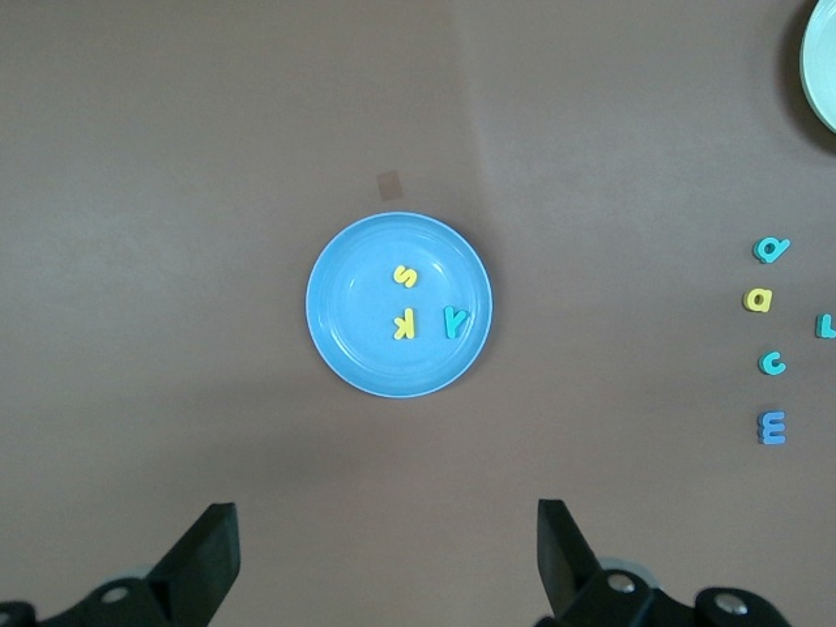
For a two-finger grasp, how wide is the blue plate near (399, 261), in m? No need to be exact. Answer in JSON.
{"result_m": 0.20}

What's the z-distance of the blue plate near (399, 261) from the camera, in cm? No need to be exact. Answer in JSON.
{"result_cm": 55}

